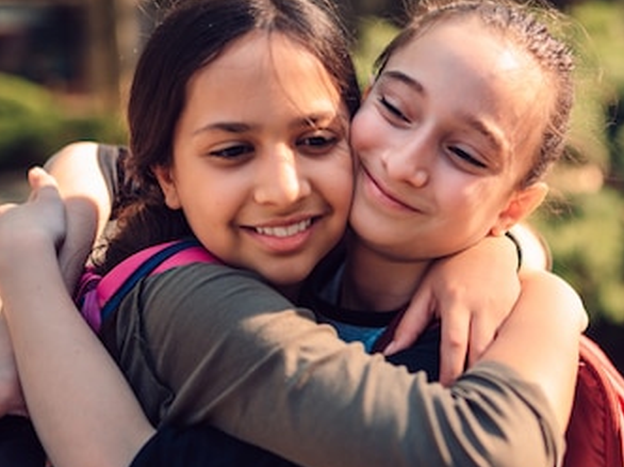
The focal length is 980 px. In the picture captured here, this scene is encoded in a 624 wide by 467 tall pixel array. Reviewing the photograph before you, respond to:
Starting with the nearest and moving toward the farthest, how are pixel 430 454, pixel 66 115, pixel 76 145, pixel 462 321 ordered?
pixel 430 454 < pixel 462 321 < pixel 76 145 < pixel 66 115

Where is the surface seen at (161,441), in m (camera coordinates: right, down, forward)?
(-0.18, 0.25, 1.22)

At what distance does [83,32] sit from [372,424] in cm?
1645

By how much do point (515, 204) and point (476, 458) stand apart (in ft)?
1.84

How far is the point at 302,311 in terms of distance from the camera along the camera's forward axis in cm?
129

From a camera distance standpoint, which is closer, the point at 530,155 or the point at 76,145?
the point at 530,155

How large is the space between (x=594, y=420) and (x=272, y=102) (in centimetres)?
67

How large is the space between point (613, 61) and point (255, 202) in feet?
14.2

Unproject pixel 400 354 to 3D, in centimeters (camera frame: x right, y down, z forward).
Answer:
(12, 17, 136)

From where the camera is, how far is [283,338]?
1179 millimetres

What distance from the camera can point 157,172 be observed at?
152 cm

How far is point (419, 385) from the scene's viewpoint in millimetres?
1162

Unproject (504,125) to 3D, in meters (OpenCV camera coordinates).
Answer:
(0.28, -0.16, 1.42)

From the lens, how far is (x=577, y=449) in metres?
1.49

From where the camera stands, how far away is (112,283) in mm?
1408

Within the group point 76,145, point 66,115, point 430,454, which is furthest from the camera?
point 66,115

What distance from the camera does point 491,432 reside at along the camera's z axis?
44.3 inches

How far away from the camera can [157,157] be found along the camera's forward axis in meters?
1.49

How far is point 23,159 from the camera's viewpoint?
12833 millimetres

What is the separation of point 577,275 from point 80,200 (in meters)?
2.71

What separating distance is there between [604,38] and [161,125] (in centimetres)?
527

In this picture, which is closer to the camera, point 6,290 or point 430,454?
point 430,454

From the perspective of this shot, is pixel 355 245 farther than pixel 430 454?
Yes
